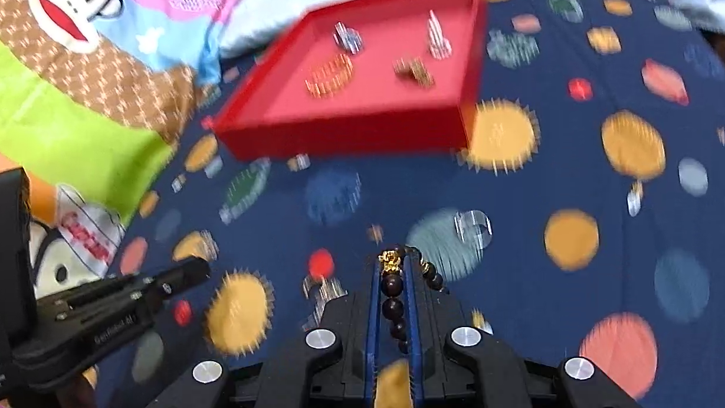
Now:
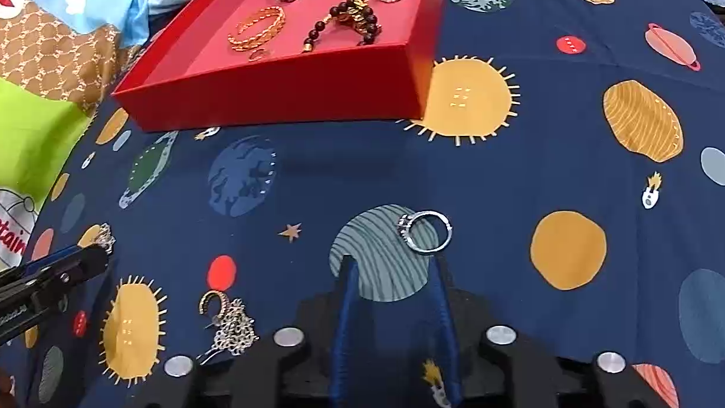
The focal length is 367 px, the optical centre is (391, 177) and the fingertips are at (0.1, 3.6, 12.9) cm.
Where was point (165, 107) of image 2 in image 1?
[260, 142]
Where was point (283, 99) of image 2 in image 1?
[364, 138]
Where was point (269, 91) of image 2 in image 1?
[354, 132]
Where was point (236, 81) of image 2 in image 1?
[328, 125]
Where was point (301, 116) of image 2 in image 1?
[377, 150]
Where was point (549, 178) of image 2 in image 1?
[559, 187]
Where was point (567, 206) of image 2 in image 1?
[570, 205]
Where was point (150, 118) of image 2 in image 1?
[245, 151]
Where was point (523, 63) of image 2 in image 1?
[542, 102]
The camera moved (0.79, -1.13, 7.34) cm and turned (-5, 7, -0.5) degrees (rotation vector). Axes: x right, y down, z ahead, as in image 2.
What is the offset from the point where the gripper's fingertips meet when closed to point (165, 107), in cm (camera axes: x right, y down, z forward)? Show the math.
Match in image 1: (260, 142)
Lens distortion: too large to triangulate
Depth by eye ≈ 22.2 cm
Right of the camera ≈ -16.2 cm
Down from the camera ≈ -5.0 cm
From the fingertips = (right, down, depth) − fingertips = (-16.2, -5.0, 22.2) − (0.1, 3.6, 12.9) = (-16.3, -8.6, 9.3) cm
Between the fingers? no
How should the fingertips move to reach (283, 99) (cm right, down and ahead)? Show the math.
Match in image 1: (364, 138)
Lens distortion: too large to triangulate
Depth by eye ≈ 19.7 cm
Right of the camera ≈ -6.1 cm
Down from the camera ≈ -4.4 cm
From the fingertips = (right, down, depth) − fingertips = (-6.1, -4.4, 19.7) − (0.1, 3.6, 12.9) = (-6.2, -8.0, 6.8) cm
Between the fingers? no
